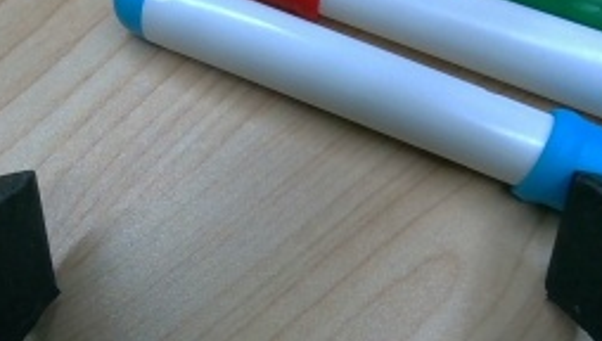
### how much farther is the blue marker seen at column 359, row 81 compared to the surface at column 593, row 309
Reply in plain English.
From the camera, the blue marker seen at column 359, row 81 is more distant than the surface at column 593, row 309 by 2.2 centimeters.

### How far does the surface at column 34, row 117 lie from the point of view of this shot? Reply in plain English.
Relative to the camera, the surface at column 34, row 117 sits at a depth of 10.7 centimeters.

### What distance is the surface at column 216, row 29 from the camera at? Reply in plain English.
The surface at column 216, row 29 appears at a camera distance of 10.6 centimeters.

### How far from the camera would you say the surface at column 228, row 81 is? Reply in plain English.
Looking through the camera, the surface at column 228, row 81 is about 11.4 centimeters away.

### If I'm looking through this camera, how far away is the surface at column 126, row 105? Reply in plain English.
The surface at column 126, row 105 sits 11.0 centimeters from the camera.

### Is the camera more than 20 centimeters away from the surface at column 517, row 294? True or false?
false

